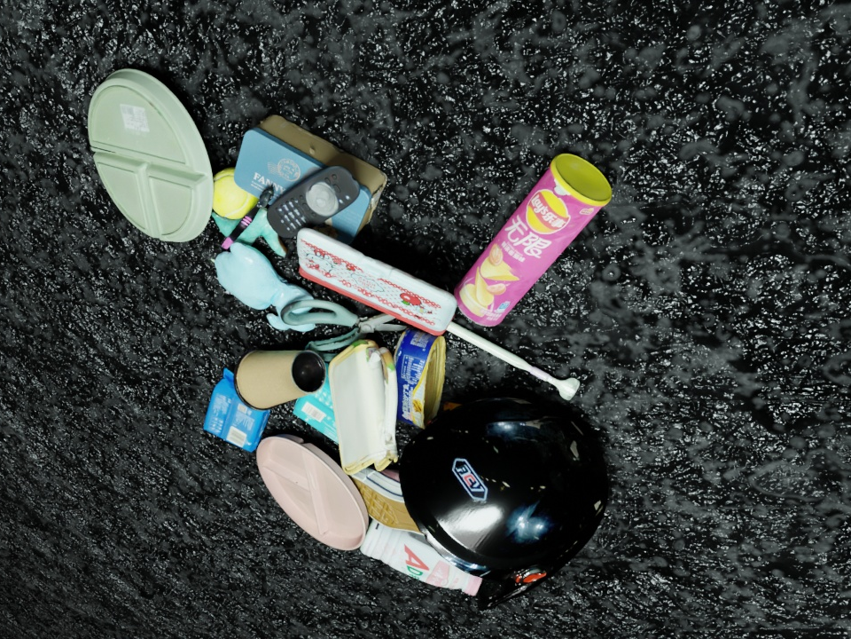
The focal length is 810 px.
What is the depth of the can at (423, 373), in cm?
108.3
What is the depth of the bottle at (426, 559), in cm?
131.5
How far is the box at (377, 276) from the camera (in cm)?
97.9
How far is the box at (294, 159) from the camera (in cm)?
97.4
